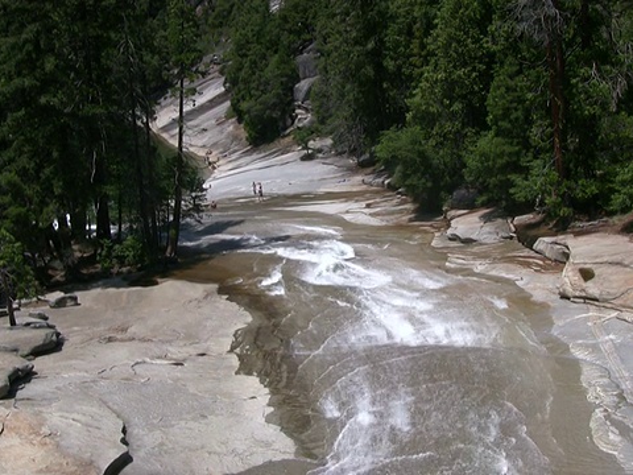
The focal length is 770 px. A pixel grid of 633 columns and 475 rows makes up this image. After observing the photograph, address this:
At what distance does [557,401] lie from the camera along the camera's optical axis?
45.1ft

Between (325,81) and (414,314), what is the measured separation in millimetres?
44095

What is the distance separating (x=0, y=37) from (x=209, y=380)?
58.0 feet

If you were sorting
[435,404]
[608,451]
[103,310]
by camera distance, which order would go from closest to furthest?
1. [608,451]
2. [435,404]
3. [103,310]

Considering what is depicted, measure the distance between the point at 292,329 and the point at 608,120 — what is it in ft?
42.4

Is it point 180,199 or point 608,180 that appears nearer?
point 608,180

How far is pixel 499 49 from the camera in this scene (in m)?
30.0

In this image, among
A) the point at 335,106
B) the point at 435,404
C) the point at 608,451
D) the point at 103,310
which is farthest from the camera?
the point at 335,106

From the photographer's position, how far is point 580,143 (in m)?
25.6

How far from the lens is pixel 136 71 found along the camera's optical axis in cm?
2722

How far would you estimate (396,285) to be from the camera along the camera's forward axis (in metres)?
22.5

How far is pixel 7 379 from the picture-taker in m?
13.5

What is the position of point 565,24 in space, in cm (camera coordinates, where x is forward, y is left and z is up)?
(2437, -783, 671)

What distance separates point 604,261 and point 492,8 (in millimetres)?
17449

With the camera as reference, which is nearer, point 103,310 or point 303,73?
point 103,310

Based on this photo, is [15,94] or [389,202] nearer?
[15,94]

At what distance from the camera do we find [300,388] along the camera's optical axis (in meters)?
15.3

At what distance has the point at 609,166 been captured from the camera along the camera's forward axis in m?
24.7

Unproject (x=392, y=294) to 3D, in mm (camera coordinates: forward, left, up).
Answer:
(21421, -2102, -1591)

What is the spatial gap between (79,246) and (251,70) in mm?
50855

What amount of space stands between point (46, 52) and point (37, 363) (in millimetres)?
14049

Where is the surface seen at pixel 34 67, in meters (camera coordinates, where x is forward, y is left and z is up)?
(26.15, 9.57, 5.76)

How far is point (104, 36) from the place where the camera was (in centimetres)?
2717
